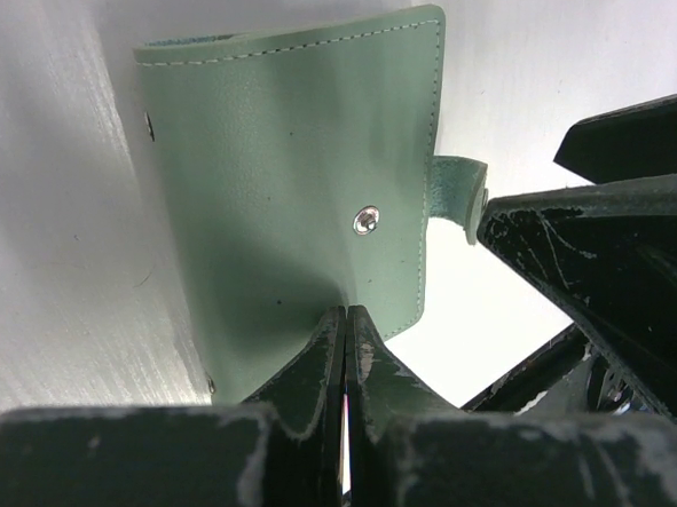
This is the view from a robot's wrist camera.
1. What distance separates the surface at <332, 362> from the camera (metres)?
0.098 metres
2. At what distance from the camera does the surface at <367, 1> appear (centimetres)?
12.8 centimetres
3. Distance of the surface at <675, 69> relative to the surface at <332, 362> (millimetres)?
244 millimetres
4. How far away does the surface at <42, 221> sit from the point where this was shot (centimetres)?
10.6 centimetres
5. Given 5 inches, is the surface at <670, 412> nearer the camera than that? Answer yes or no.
yes
